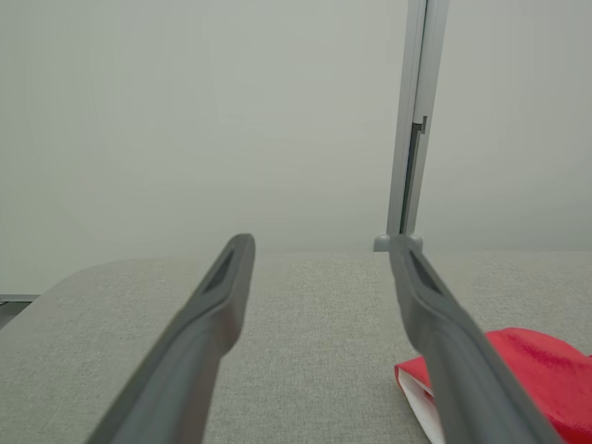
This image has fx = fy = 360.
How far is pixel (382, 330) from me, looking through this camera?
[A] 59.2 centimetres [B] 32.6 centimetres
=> [B]
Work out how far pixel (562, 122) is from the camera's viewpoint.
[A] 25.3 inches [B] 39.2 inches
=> [A]
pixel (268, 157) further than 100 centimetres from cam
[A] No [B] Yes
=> [A]
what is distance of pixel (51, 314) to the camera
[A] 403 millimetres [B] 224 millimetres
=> [A]
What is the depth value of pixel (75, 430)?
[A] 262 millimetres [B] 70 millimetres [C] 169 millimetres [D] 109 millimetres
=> [A]
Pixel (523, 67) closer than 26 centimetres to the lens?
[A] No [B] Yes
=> [A]
